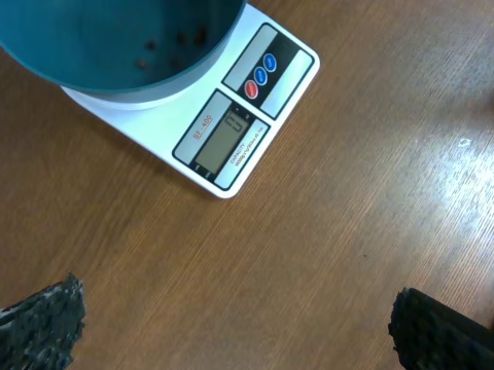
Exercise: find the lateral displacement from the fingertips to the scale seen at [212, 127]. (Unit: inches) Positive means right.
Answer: -1.0
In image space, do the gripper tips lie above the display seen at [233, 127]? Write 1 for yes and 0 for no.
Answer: 0
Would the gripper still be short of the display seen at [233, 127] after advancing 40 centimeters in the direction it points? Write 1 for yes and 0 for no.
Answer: 0
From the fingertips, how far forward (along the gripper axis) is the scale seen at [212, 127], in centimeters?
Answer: 19.9
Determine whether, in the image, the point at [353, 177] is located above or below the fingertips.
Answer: above
